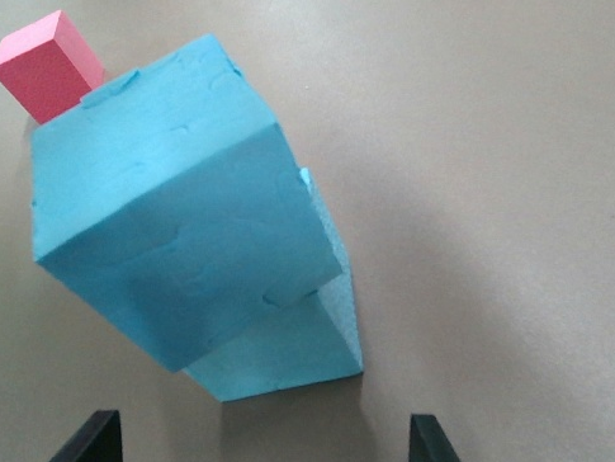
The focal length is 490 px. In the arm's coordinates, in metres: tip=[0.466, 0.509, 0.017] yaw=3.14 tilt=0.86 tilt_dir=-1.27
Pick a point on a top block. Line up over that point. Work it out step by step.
Top block: at (175, 234)
Going straight down, the gripper lands at: (298, 449)
Error right in the picture ≈ 0.008 m (as if seen from straight overhead; perspective puts the point's pixel left of the landing spot)
Error up in the picture ≈ 0.016 m
Picture right, in the arm's axes = (cos(yaw), sin(yaw)) = (cos(3.14), sin(3.14)) = (-1.000, 0.002)
Picture up, in the arm's axes = (-sin(yaw), cos(yaw)) = (-0.002, -1.000)
Move = error right * picture right + error up * picture up = 0.008 * (-1.000, 0.002) + 0.016 * (-0.002, -1.000) = (-0.008, -0.016) m
Target = tip + move = (0.466, 0.509) + (-0.008, -0.016) = (0.458, 0.493) m
Length of the move = sqrt((-0.008)^2 + (-0.016)^2) = 0.018 m
Lined up before moving (within 0.02 m)? 0.018 < 0.02, so yes
